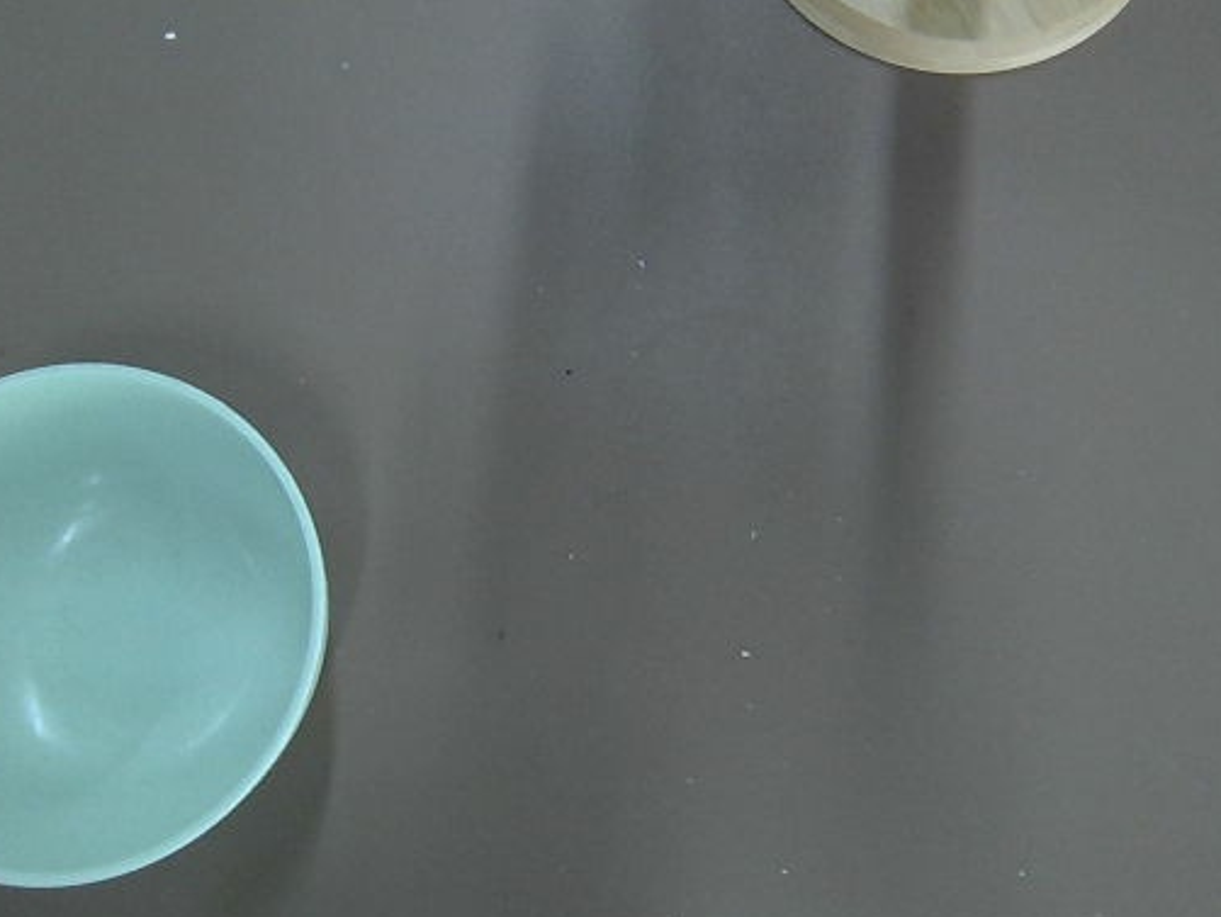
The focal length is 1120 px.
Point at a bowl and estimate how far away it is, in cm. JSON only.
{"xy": [88, 565], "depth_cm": 34.3}
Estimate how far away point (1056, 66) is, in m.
0.387
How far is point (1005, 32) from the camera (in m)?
0.379
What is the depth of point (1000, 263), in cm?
37.2
